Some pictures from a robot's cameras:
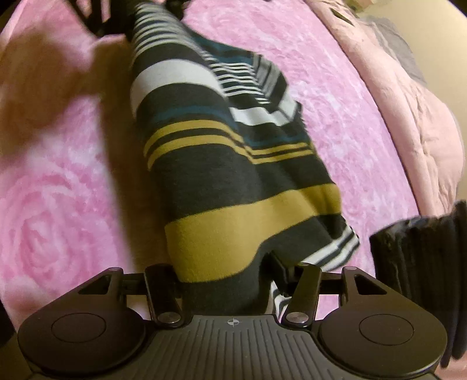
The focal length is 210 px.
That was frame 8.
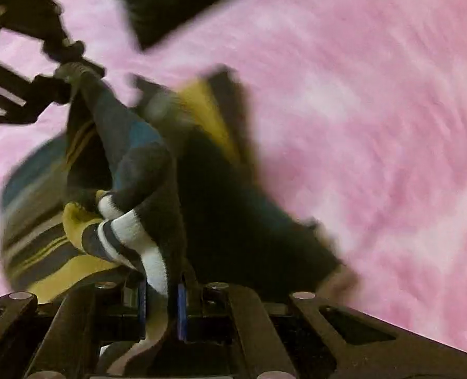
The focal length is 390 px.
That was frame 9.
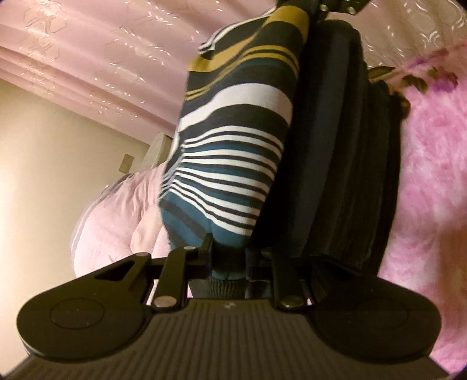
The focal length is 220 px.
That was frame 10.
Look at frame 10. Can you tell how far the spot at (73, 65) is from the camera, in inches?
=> 24.7 inches
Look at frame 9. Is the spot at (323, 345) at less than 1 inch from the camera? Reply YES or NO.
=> NO
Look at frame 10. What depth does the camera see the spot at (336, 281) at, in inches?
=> 2.6 inches
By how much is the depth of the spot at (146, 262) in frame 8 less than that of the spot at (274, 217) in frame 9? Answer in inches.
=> 6.7 inches
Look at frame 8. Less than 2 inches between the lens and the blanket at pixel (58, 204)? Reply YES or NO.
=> NO
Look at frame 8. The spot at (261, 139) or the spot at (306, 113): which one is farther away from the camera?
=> The spot at (306, 113)
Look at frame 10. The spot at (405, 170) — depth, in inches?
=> 9.6 inches
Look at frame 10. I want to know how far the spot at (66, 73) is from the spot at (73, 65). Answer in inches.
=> 3.1 inches
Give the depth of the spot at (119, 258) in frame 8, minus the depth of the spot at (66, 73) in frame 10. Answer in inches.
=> -21.3 inches
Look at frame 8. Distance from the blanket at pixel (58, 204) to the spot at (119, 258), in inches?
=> 2.1 inches
